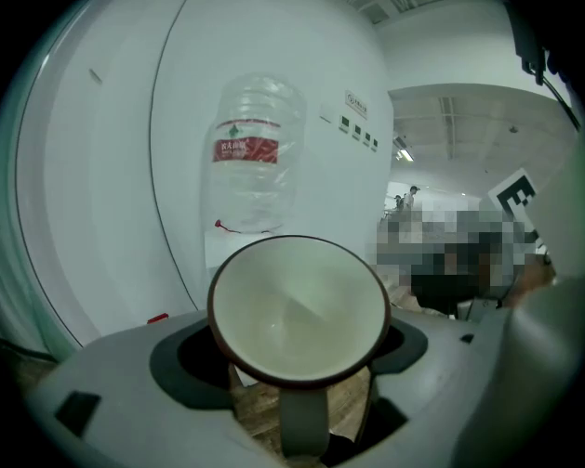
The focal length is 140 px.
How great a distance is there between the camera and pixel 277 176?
33.2cm

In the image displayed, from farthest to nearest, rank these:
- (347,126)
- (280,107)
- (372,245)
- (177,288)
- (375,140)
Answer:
(372,245) > (375,140) > (347,126) > (177,288) > (280,107)

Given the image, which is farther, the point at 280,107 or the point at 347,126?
the point at 347,126

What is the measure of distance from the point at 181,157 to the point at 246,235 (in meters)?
0.35

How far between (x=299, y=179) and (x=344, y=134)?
446mm

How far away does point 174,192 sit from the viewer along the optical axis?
1.259 ft

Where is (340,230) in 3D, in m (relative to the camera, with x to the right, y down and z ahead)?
(0.344, -0.023, 0.966)

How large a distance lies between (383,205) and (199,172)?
151.1cm

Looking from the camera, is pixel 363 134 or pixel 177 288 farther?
pixel 363 134

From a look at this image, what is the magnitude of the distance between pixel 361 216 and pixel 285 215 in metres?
0.89

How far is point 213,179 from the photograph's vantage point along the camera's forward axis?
0.32 meters

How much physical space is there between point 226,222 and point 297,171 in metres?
0.24

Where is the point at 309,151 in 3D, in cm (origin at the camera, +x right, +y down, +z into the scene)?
(8.2, -41.0, 63.6)

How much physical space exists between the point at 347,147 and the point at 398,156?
5228 mm

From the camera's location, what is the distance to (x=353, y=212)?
99.2 cm

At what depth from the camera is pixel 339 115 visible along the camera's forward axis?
2.155 feet

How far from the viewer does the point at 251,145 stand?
282mm

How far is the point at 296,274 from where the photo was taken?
9.7 centimetres

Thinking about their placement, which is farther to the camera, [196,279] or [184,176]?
[196,279]

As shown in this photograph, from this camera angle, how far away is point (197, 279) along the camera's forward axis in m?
0.51

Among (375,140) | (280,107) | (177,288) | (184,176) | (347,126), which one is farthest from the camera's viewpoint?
(375,140)

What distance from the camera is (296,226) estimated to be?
0.73 meters

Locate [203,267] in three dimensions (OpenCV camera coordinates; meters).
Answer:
(-0.368, 0.140, 0.516)
